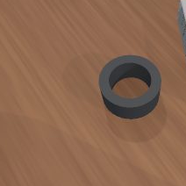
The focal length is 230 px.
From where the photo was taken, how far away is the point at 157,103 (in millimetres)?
185

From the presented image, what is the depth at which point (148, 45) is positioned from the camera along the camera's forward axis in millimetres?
219

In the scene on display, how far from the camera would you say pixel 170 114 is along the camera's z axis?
0.18m

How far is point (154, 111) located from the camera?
18.2cm

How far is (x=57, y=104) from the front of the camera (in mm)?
201

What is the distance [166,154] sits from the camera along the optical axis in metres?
0.16

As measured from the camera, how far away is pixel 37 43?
239mm

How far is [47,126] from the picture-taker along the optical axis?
0.628ft
